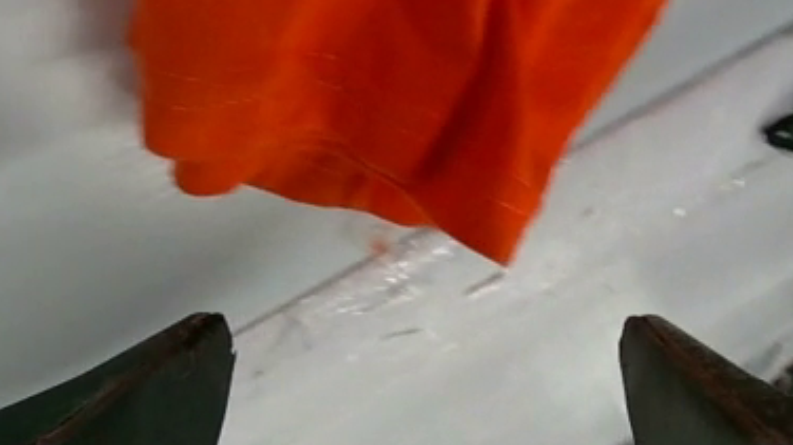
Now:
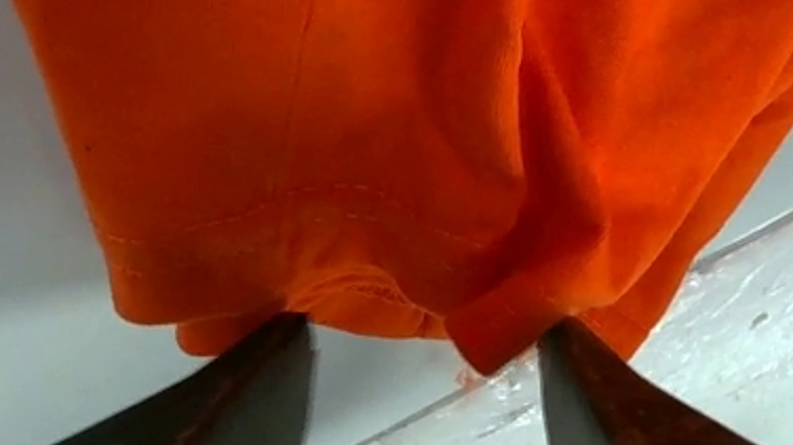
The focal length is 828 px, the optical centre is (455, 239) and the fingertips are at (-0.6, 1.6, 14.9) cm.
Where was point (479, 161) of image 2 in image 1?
[450, 42]
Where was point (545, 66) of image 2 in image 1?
out of view
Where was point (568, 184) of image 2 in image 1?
[515, 58]
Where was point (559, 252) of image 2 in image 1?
[495, 130]
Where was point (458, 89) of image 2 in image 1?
out of view
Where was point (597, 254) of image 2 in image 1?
[522, 128]
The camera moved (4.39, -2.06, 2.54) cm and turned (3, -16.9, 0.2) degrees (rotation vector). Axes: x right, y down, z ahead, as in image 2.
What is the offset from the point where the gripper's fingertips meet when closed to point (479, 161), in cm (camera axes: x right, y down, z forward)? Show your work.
Same point in image 1: (450, 42)
Lens distortion: small
Without the rotation = (450, 42) rotated by (-3, 16.9, -0.2) degrees = (699, 80)
Parallax in x = 699 - 479 = 220 px
Pixels from centre = 699 - 455 = 244 px
Depth = (focal length * move right - pixels from centre * move ahead) / parallax = (828 * 4.39 - 244 * 2.54) / 220 = (3634.92 - 619.76) / 220 = 3015.16 / 220 = 13.7 cm
Right of the camera = (x - centre x) * depth / focal length = (479 - 455) * 13.7 / 828 = 0.4 cm
Down from the camera = (y - centre y) * depth / focal length = (161 - 239) * 13.7 / 828 = -1.3 cm
Offset = (right, down, depth) - fingertips = (0.4, -1.3, 13.7) - (-0.6, 1.6, 14.9) = (1.0, -2.9, -1.2) cm
Would closing now pinch that exact spot? no
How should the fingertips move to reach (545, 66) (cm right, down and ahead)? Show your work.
Same point in image 1: out of view, so can't triangulate
Depth ≈ 13.0 cm
Right of the camera = (x - centre x) * depth / focal length = (545 - 455) * 13.0 / 828 = 1.4 cm
Down from the camera = (y - centre y) * depth / focal length = (66 - 239) * 13.0 / 828 = -2.7 cm
Offset = (right, down, depth) - fingertips = (1.4, -2.7, 13.0) - (-0.6, 1.6, 14.9) = (2.0, -4.3, -1.9) cm
Would closing now pinch that exact spot? no
